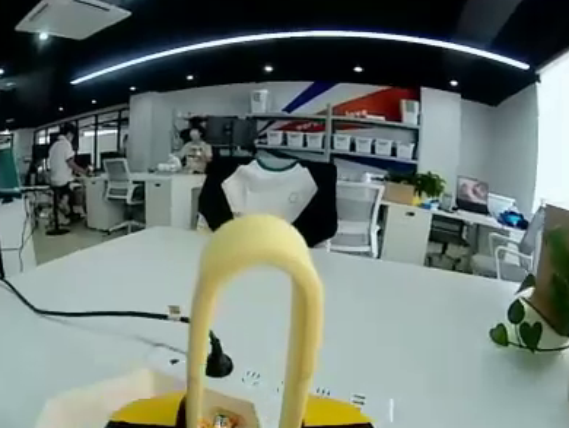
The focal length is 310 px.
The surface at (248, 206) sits 1.01 m from the camera.
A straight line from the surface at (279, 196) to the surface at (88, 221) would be 3.75 m long.
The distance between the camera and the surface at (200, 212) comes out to 1.02 m.
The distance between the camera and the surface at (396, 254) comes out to 2.45 m.
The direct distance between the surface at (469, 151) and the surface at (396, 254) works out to 2.93 m.
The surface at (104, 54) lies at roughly 3.63 m from the camera.
